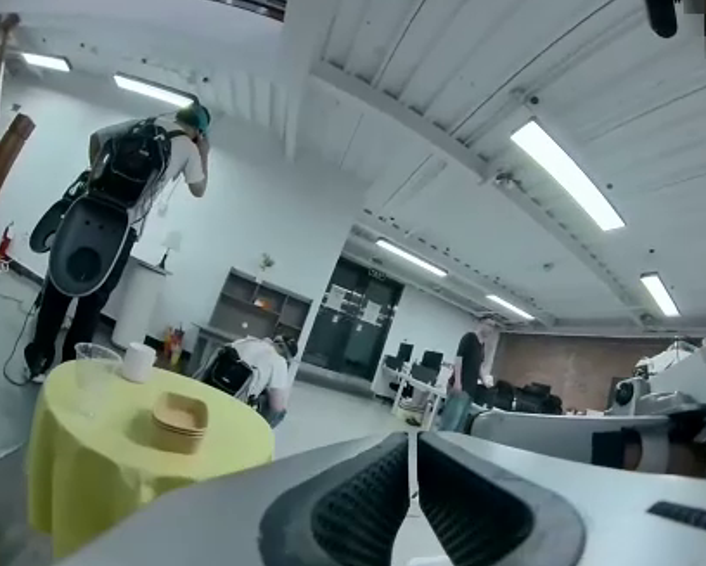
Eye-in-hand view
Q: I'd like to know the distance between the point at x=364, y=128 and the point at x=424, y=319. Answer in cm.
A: 328.6 cm.
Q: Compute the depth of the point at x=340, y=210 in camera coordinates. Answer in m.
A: 2.840 m.
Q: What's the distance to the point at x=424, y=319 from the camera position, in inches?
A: 176.8 in.
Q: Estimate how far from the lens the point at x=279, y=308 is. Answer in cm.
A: 250.5 cm.
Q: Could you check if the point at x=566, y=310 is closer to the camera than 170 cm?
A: No.
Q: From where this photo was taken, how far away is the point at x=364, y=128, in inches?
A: 87.3 in.
